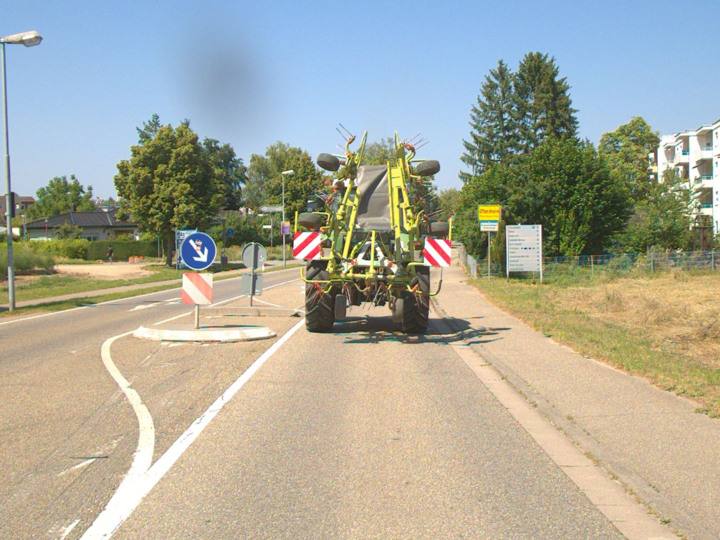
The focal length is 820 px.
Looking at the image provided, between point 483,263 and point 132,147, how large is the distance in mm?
29277

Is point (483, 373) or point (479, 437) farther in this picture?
point (483, 373)

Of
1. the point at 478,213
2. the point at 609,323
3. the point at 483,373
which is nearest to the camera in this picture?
the point at 483,373

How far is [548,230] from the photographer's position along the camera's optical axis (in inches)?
1537

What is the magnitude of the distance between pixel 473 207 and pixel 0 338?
2974 centimetres

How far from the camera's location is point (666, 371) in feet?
31.7

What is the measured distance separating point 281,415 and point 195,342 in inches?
232

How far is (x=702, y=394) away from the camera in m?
8.34

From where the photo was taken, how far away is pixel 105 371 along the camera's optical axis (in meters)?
10.4

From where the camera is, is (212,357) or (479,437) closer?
(479,437)

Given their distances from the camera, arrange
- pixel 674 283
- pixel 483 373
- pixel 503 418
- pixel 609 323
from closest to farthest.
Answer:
pixel 503 418
pixel 483 373
pixel 609 323
pixel 674 283

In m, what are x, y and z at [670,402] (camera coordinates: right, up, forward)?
(3.02, -1.23, 7.94)

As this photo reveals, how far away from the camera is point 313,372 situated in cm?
1052

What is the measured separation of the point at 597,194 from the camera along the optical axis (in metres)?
38.6

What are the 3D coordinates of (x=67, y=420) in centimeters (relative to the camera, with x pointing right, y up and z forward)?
(-265, -130, 748)

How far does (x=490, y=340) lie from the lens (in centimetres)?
1392

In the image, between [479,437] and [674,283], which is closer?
[479,437]

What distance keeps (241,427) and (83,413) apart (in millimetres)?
1565

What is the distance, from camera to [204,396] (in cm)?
869

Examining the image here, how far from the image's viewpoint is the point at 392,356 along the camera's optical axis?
1208 centimetres

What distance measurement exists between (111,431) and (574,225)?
33988 millimetres

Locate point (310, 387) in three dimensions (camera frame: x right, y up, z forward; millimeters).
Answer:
(-569, -1278, 9402)

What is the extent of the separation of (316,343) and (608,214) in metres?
28.4
